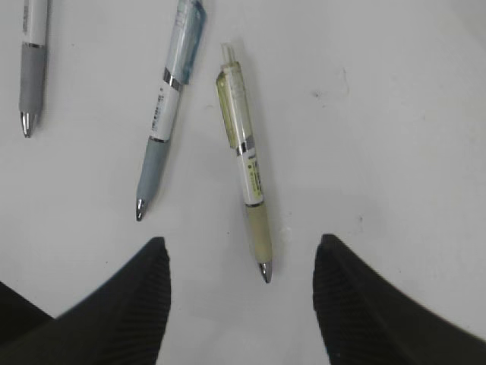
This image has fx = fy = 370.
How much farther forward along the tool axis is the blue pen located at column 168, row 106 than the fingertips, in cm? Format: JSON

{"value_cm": 11.4}

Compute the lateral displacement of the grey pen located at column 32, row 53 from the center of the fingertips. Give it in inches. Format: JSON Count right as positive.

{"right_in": -4.7}

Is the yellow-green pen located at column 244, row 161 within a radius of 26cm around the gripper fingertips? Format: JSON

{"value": true}

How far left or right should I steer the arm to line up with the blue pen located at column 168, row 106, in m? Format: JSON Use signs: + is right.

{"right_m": -0.040}

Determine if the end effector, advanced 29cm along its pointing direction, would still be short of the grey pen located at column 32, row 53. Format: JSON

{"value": false}

